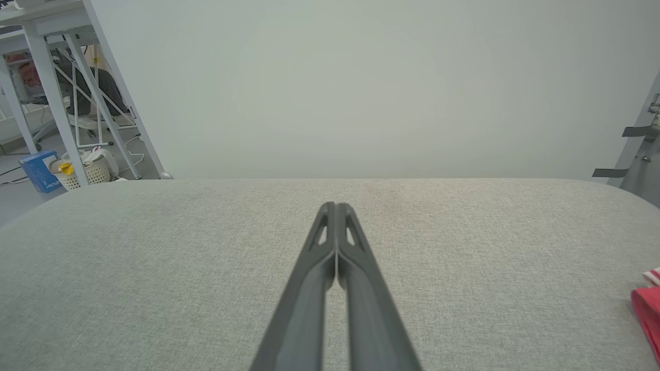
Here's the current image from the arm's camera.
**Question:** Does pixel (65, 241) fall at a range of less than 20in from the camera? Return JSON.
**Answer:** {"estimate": true}

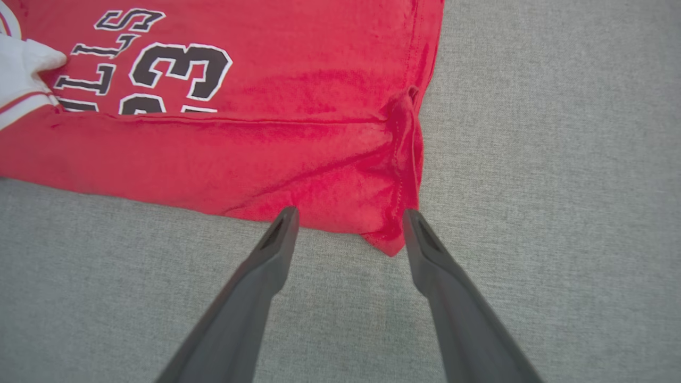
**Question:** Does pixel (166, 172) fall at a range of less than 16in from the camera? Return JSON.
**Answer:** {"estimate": true}

